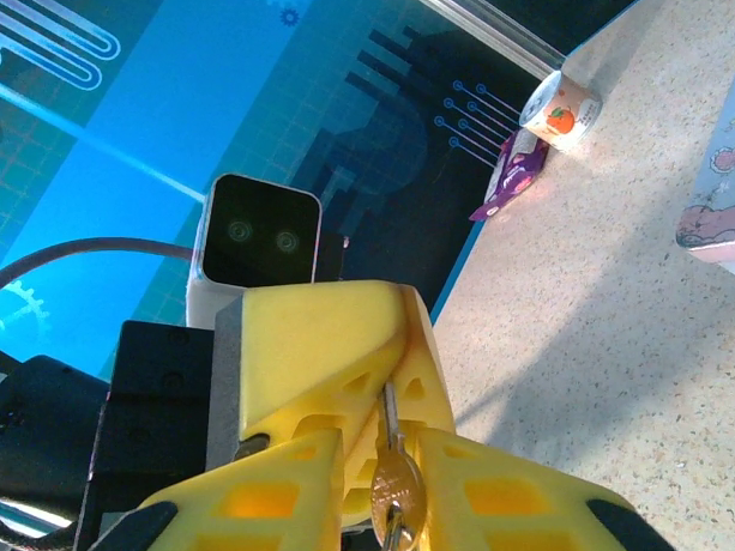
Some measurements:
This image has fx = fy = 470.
* **the key at [396, 496] depth (centimetres):** 8
* **nearer the camera, the thin silvery bar at [390, 409] or the surface at [38, 277]:** thin silvery bar at [390, 409]
* **d_depth(the surface at [239, 59], the surface at [421, 314]) (centimetres):** 65
* **depth to the surface at [264, 201] (centimetres):** 18
